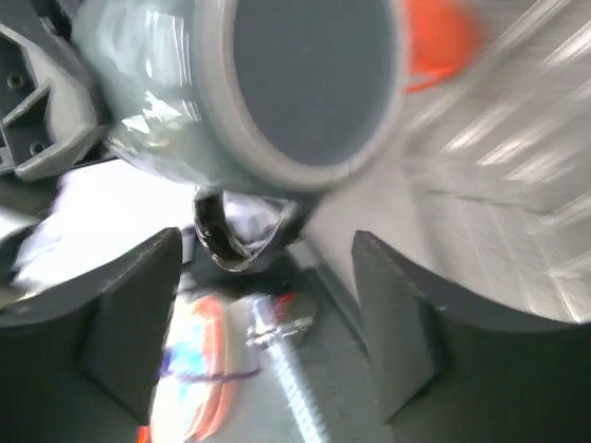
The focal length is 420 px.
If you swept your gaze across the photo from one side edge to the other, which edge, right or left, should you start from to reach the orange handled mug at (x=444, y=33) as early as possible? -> Right.
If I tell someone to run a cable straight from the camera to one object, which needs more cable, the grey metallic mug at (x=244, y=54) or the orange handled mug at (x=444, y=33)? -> The orange handled mug.
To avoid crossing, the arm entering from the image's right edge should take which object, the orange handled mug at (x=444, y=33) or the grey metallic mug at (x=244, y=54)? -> The orange handled mug.
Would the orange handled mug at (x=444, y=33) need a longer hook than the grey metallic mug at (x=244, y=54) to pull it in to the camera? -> Yes.
